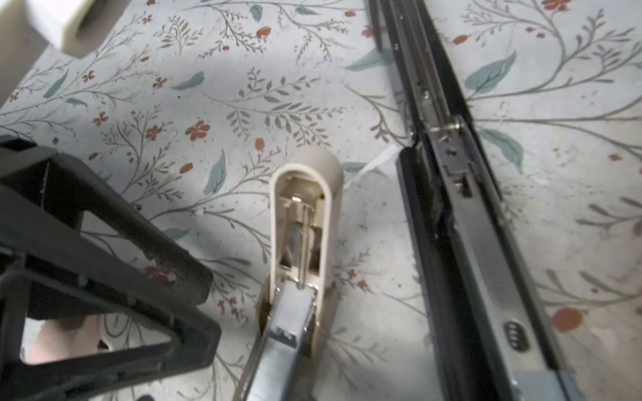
Question: Camera distance of the spot at (86,173) in cm?
Answer: 12.7

Question: how far is the spot at (527,64) from the spot at (124,219) in real life
(in cm)
Answer: 21.7

Question: how far away is the spot at (124,219) from the camera in this shot
(in cm)
Answer: 12.9

Question: Is the distance from the camera to the spot at (359,310) smaller than the distance from the camera to the spot at (527,64)?
Answer: yes

